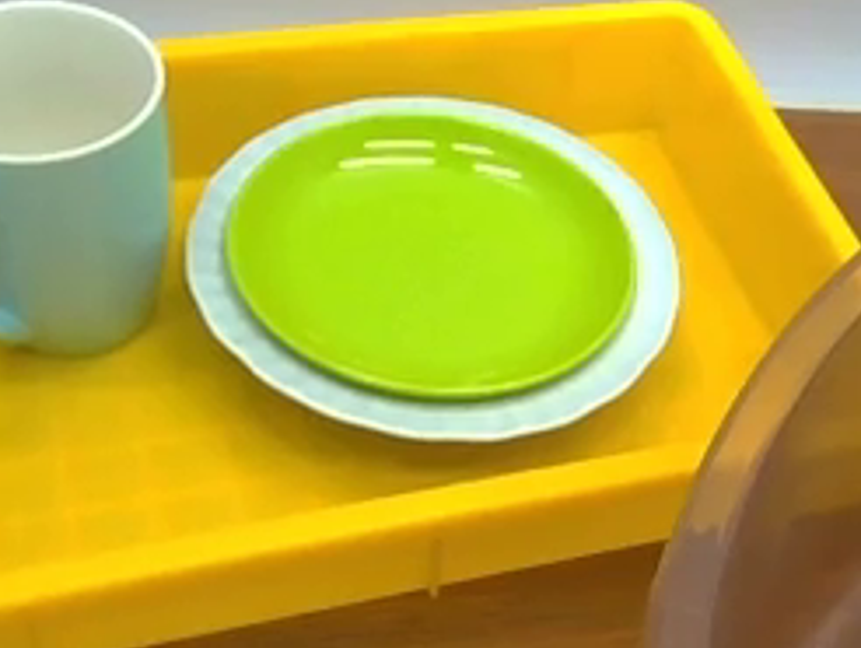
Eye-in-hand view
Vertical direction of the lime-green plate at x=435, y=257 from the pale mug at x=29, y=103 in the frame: down
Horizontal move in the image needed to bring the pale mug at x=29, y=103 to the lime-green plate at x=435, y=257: right.
